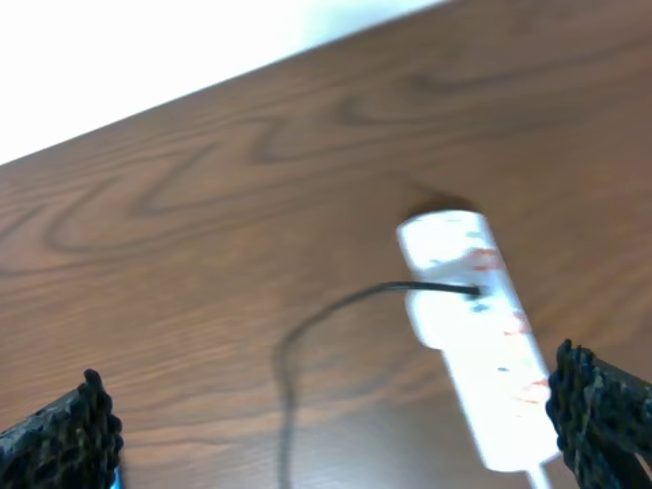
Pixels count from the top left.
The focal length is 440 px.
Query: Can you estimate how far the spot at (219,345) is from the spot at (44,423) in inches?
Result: 13.6
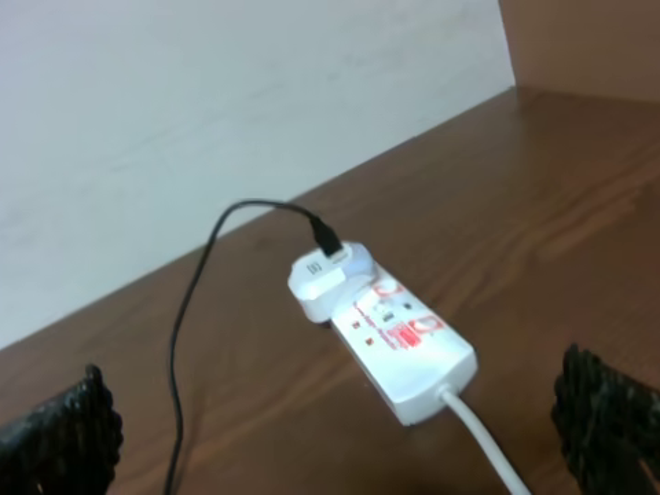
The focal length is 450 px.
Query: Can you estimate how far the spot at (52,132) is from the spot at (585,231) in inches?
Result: 22.2
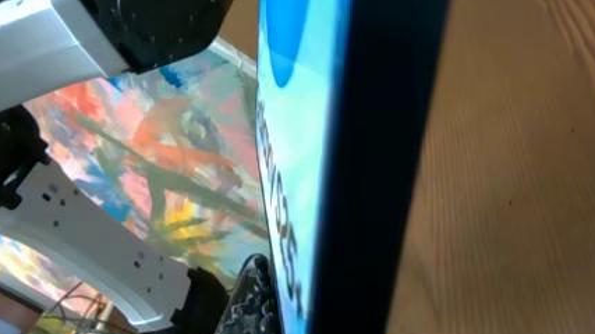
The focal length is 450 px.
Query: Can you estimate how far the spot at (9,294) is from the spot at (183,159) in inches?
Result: 35.3
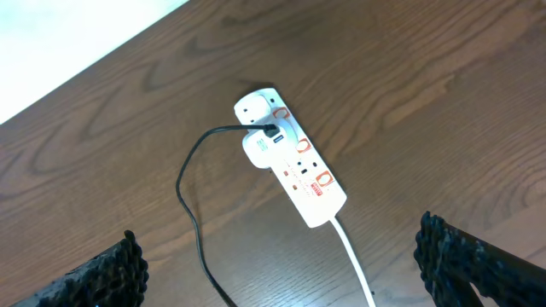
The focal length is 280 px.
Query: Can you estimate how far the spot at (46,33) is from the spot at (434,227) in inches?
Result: 20.2
